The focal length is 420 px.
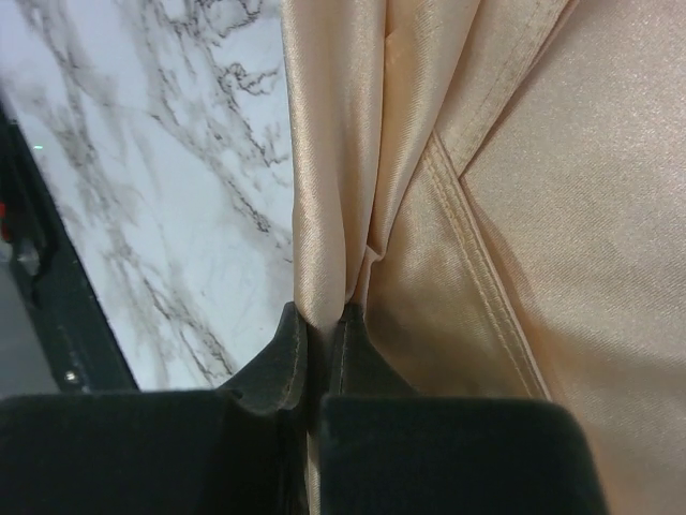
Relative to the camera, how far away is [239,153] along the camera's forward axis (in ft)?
0.58

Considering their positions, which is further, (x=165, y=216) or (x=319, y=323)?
(x=165, y=216)

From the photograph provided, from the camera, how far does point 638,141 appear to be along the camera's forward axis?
0.10 meters

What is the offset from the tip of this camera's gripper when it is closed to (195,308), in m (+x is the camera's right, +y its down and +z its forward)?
(-0.071, 0.005, 0.068)

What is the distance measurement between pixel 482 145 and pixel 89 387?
0.34 m

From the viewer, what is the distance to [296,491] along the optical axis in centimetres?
6.7

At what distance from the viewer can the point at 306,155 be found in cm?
11.3

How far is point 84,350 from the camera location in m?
0.32

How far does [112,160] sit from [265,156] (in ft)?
0.43

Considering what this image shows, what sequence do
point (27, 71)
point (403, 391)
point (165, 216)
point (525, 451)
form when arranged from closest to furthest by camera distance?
point (525, 451) < point (403, 391) < point (165, 216) < point (27, 71)

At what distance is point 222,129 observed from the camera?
0.18 meters

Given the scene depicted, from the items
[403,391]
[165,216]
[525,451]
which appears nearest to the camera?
[525,451]

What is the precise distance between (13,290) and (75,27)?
26.9cm

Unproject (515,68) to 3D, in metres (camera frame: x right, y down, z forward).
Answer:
(0.044, -0.049, 0.107)

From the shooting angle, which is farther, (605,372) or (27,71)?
(27,71)

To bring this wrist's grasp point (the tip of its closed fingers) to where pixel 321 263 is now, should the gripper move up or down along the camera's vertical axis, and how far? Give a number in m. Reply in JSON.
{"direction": "up", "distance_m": 0.019}

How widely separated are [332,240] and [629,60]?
0.08 m

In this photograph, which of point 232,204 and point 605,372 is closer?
point 605,372

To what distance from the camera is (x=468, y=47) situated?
11.2 cm

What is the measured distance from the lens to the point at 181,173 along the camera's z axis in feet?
0.67

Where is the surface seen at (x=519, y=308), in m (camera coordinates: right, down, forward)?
(0.048, 0.014, 0.117)

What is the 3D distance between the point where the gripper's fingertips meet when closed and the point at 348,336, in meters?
0.04

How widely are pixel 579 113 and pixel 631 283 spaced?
4.4 cm

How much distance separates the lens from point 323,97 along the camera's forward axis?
111 millimetres

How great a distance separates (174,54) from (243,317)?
0.412ft

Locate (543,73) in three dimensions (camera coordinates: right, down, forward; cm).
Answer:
(5.0, -4.7, 10.5)

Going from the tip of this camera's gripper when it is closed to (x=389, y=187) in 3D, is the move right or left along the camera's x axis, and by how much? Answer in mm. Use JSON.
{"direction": "right", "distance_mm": 19}
